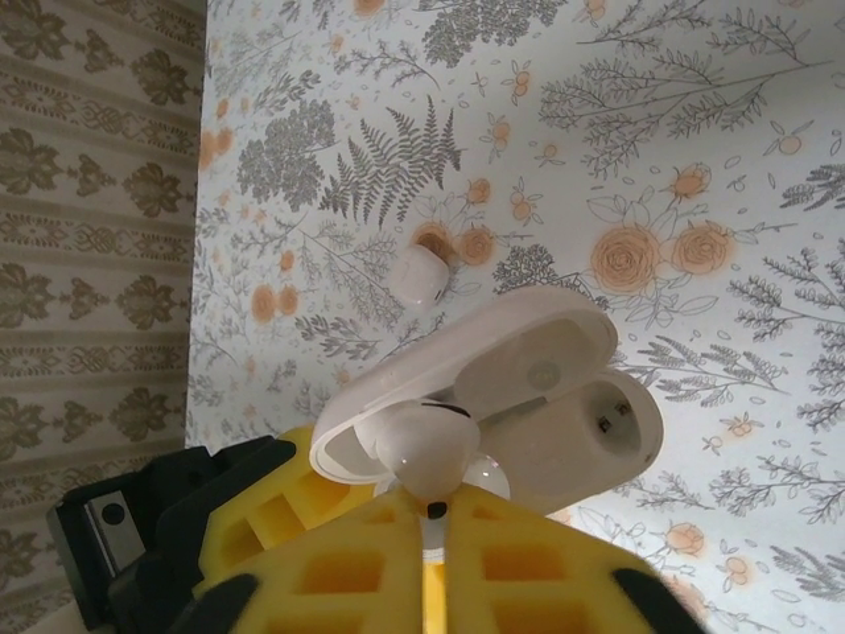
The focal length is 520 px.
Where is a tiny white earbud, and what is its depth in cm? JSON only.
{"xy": [417, 280], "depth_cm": 37.9}
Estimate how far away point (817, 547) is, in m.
0.25
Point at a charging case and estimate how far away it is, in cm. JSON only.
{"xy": [571, 428], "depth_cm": 9.8}
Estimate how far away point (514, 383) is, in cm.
9.1
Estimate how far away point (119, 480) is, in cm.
14.6
